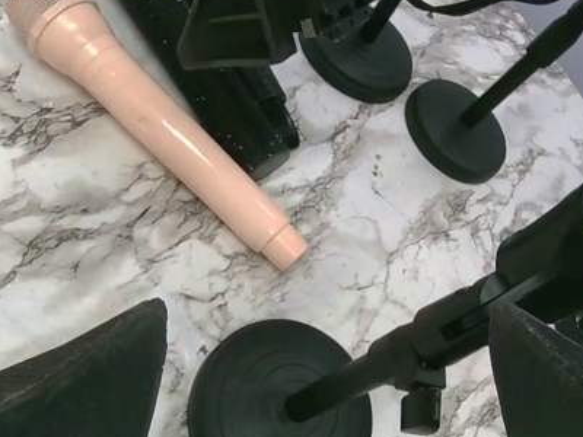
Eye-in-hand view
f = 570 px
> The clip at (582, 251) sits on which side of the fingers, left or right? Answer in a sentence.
To line up with the clip at (582, 251), the gripper must shift right.
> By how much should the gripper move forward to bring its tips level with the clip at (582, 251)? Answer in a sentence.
For the fingertips to be even with the clip at (582, 251), the arm must advance 1.4 in.
